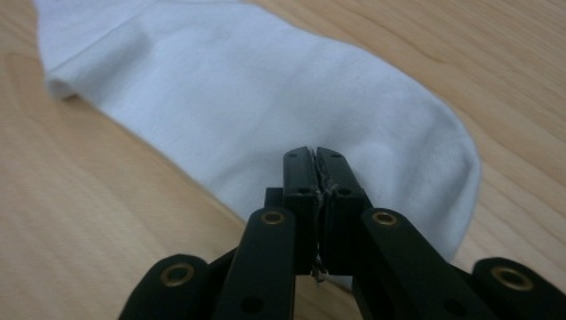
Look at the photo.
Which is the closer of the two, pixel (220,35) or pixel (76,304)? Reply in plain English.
Pixel (76,304) is the nearer one.
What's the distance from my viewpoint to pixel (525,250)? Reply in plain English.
Depth: 110 mm.
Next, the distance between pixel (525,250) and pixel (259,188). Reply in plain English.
Roughly 105 mm.
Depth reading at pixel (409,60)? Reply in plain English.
Estimated at 135 mm.
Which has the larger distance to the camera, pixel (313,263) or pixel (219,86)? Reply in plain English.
Pixel (219,86), it's more distant.
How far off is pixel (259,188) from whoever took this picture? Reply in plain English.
96 mm from the camera.
